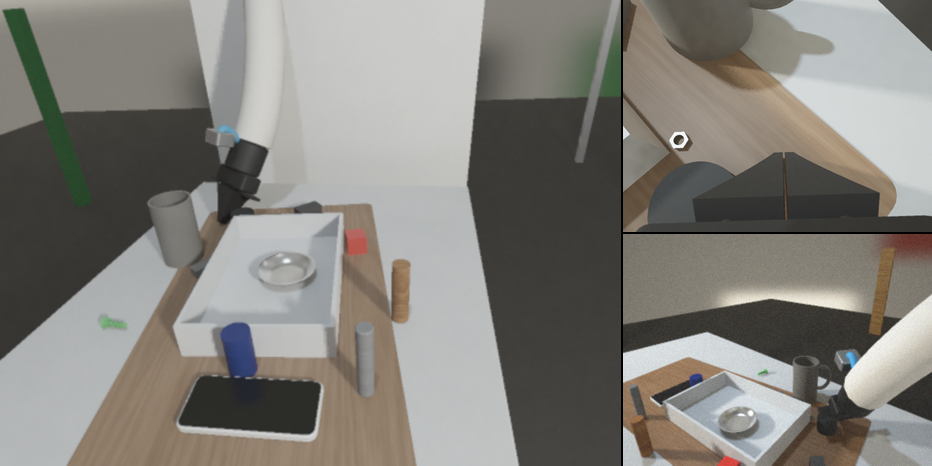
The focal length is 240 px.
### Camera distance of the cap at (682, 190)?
11.2 centimeters

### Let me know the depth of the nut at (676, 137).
14.9 centimeters

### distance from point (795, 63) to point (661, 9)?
8.9 centimeters

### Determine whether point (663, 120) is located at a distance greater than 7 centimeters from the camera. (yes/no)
Yes

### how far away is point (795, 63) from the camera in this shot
17.3 centimeters

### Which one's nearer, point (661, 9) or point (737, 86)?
Point (661, 9)

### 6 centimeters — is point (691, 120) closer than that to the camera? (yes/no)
No

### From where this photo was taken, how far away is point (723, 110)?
15.9 centimeters

